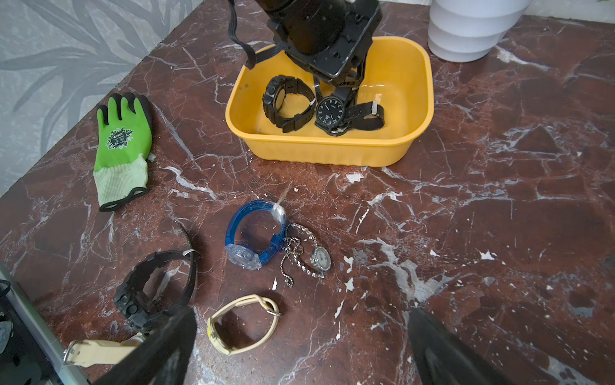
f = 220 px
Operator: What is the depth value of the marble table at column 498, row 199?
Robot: 9.6 inches
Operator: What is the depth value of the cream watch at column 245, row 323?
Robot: 9.3 inches
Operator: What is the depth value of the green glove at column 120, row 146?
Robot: 14.5 inches
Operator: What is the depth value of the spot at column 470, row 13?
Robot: 10.6 inches
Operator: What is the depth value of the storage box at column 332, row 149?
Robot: 9.9 inches
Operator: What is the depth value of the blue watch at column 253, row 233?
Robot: 10.9 inches
